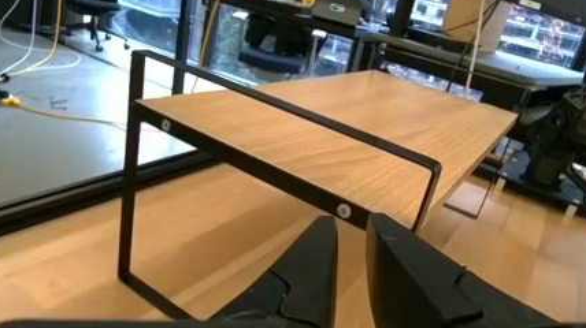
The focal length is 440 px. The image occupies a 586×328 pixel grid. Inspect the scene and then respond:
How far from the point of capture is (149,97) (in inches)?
11.56

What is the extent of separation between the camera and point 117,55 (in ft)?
12.947

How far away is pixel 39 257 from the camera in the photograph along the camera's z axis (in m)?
0.352

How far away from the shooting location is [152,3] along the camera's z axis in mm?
3808

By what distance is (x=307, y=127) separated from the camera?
31.1 centimetres

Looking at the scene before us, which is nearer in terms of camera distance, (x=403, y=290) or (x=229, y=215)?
(x=403, y=290)

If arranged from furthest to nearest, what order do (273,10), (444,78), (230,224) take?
(273,10)
(444,78)
(230,224)

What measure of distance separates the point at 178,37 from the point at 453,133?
3.148 m

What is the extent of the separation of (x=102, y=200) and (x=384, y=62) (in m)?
0.935

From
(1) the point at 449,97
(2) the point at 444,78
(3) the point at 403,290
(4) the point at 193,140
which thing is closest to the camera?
(3) the point at 403,290

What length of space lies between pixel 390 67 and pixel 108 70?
9.797 ft

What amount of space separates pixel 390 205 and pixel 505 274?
326 millimetres

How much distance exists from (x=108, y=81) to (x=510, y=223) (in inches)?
129.23

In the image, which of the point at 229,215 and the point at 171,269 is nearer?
the point at 171,269

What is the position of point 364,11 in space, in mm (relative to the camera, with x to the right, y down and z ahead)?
(319, -677, 1957)

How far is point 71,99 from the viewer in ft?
9.419

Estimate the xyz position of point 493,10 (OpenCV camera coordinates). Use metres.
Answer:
(0.502, -0.385, 1.092)

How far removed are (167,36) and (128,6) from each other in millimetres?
536

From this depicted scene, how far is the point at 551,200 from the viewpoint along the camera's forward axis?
676 mm

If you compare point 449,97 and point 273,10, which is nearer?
point 449,97

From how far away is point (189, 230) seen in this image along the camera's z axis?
426 millimetres

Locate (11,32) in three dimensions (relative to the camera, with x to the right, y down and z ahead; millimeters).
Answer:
(-2459, -1155, 3894)

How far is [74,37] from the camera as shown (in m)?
4.075
